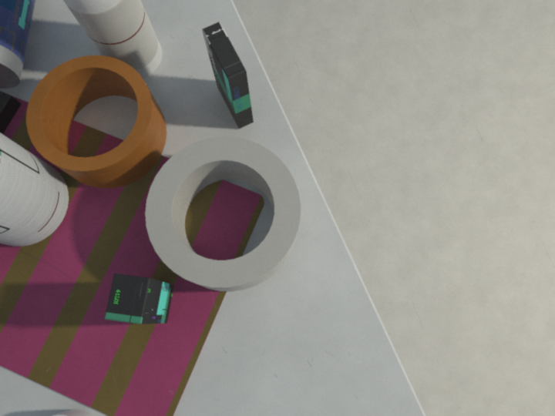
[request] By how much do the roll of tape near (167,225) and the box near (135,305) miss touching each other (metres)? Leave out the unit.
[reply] 0.011
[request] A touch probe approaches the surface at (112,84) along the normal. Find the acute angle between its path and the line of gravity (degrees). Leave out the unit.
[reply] 90
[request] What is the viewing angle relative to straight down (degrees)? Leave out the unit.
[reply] 13
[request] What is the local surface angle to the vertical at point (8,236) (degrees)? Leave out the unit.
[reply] 0
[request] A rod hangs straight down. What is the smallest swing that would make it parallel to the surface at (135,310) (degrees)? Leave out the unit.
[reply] 90
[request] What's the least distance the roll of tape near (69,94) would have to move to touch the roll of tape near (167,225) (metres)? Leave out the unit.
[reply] 0.026
